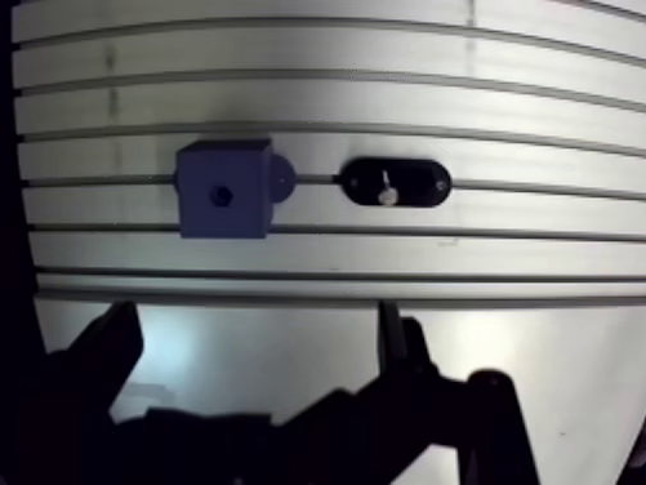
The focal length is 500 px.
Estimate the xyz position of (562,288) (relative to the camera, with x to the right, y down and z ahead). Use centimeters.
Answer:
(26.9, 5.1, 50.8)

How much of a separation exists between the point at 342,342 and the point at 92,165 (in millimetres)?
322

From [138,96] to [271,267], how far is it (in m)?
0.218

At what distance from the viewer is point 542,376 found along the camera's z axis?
0.532 meters

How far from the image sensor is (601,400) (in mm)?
546

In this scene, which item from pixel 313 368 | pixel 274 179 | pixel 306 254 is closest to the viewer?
pixel 274 179

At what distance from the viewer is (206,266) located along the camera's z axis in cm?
49.9

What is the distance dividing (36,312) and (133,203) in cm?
18.7

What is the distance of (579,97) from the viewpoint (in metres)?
0.445

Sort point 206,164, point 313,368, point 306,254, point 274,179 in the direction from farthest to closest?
point 313,368 → point 306,254 → point 274,179 → point 206,164

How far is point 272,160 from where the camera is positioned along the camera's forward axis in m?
0.453

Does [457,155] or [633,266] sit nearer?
[457,155]

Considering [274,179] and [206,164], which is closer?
[206,164]

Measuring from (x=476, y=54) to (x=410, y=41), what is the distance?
6.4 centimetres

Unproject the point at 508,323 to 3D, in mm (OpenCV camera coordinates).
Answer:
(202, 88, 508)

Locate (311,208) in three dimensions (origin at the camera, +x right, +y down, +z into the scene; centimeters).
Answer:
(-1.1, -3.3, 48.0)

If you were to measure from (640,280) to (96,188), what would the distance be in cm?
62.7

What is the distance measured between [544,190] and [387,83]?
0.649 feet

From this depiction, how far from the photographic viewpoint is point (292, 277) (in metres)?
0.506

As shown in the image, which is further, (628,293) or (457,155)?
(628,293)

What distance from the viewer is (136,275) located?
50.3 centimetres

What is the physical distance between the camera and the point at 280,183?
0.461 meters

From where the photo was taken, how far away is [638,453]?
23.08 inches
